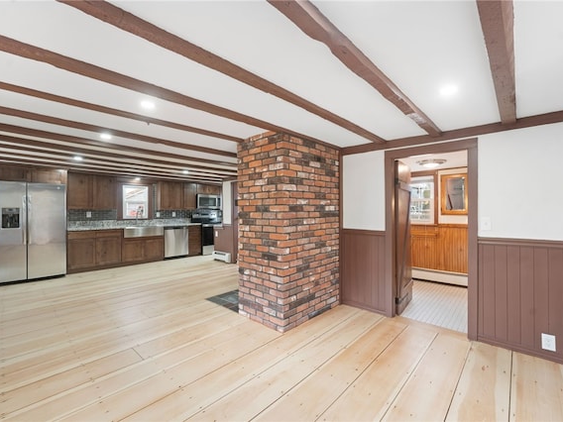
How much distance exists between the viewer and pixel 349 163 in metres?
3.60

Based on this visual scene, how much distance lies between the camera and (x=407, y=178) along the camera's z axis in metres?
3.91

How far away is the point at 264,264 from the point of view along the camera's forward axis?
10.0 feet

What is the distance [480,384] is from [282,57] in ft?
8.77

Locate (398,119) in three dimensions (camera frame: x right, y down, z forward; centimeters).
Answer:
(111, -86, 246)

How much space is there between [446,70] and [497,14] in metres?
0.57

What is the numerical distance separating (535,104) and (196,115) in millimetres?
2835

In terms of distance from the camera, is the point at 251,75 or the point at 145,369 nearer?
the point at 251,75

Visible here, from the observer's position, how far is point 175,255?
7.34 metres

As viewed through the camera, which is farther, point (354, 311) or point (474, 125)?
point (354, 311)

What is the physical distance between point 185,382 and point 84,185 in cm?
575

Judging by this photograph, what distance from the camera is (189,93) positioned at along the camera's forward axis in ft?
6.43

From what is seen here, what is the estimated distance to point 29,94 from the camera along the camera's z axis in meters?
1.94

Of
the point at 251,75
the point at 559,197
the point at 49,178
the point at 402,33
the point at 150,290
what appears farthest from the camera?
the point at 49,178

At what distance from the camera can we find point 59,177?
5452 millimetres

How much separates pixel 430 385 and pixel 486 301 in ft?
3.87

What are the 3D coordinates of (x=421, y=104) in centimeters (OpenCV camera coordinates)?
(113, -85, 209)

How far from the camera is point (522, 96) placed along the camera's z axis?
1.92 meters

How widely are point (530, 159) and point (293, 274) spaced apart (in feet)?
8.27

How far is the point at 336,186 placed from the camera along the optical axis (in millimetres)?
3633

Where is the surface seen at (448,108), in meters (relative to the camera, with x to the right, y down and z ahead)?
(1.41, -0.86, 2.18)

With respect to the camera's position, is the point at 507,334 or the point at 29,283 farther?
the point at 29,283

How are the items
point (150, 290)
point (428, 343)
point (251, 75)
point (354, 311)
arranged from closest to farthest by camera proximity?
point (251, 75) < point (428, 343) < point (354, 311) < point (150, 290)
